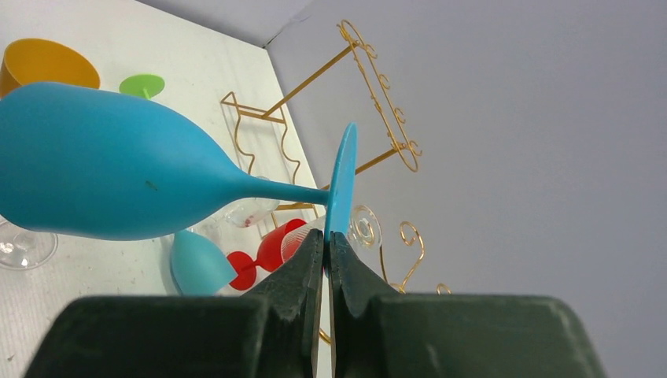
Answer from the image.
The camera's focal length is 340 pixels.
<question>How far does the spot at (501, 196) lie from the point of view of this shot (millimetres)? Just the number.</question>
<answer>676</answer>
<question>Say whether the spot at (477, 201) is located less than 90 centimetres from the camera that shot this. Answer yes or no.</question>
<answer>yes</answer>
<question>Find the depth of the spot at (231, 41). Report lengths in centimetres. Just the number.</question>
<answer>92.6</answer>
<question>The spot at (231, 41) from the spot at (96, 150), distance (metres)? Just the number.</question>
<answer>0.880</answer>
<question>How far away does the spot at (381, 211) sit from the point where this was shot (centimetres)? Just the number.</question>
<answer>84.7</answer>
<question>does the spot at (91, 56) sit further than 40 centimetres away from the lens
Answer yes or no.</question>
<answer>yes</answer>
